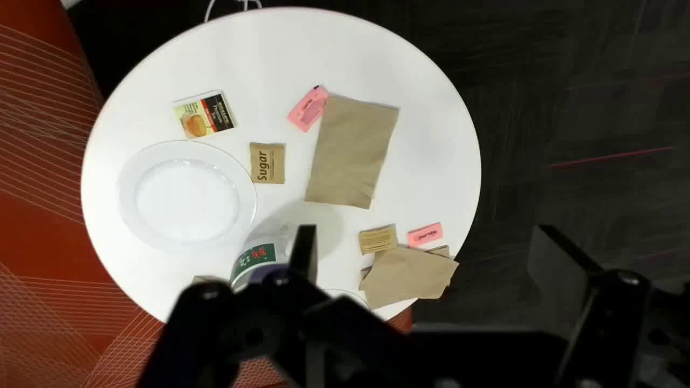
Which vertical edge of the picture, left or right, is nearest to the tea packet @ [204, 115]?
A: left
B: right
A
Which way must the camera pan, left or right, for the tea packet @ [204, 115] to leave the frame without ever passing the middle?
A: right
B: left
A
